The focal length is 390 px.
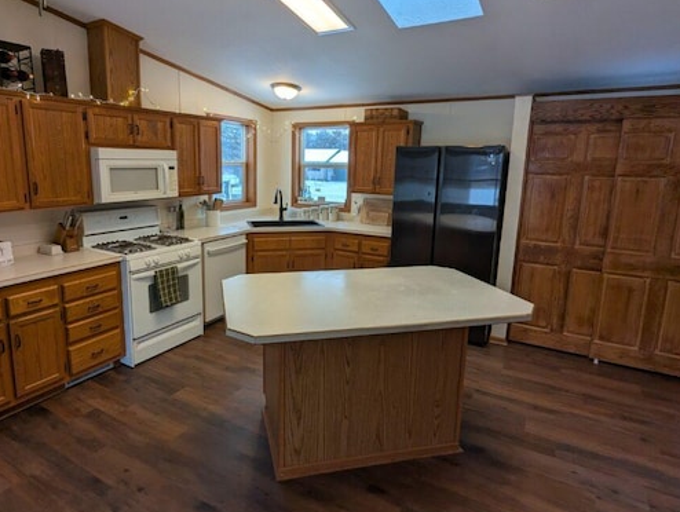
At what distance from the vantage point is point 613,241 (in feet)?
11.4

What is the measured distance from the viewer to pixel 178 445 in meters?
2.28

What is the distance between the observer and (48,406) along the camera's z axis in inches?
99.5

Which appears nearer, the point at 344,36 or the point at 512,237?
the point at 344,36

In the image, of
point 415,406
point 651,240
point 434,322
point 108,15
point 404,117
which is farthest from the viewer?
point 404,117

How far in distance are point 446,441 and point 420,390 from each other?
0.39 metres

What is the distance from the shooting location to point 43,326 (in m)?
2.46

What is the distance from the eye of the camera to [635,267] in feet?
11.4

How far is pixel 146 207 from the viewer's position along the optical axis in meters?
3.59

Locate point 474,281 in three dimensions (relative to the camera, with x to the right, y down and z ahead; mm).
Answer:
(836, 154, 2608)

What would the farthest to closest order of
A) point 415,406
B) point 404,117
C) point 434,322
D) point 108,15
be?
point 404,117 > point 108,15 > point 415,406 > point 434,322

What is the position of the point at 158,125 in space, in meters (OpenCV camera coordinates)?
(-1.62, -1.16, 3.32)

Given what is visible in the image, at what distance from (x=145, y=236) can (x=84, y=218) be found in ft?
1.95

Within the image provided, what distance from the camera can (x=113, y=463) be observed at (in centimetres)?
211

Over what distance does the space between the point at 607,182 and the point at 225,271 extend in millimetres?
3499

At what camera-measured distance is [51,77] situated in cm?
263

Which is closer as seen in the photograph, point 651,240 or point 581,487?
point 581,487

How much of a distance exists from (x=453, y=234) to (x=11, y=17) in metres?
3.91

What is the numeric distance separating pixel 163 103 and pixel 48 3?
118 cm

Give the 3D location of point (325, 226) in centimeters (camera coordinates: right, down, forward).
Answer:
(-19, -35, 459)

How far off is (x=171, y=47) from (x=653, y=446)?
4.61 m

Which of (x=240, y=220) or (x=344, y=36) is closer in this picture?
(x=344, y=36)

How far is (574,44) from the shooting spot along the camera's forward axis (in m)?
2.77
